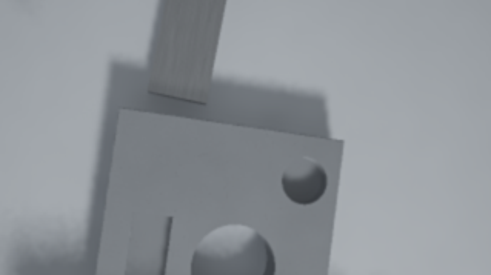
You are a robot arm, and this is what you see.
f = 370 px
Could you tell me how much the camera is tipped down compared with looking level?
Approx. 77°
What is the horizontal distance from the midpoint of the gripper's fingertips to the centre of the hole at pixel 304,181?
Approx. 6.2 centimeters
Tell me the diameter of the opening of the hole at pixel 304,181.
Approx. 2.2 centimeters
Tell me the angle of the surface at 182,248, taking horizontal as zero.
Approx. 0°
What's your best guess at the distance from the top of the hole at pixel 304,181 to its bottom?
Approx. 0.7 centimeters
